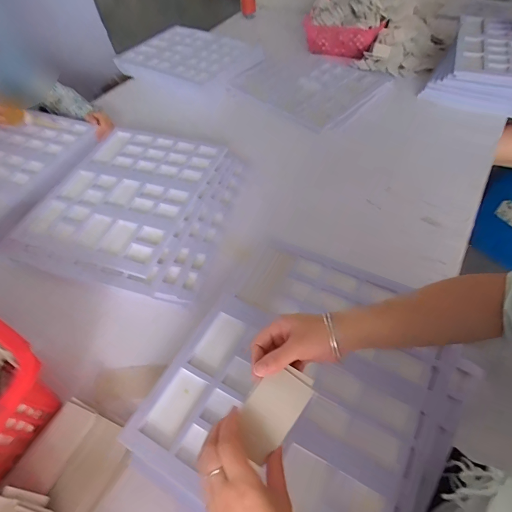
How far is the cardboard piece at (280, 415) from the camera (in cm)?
36.6
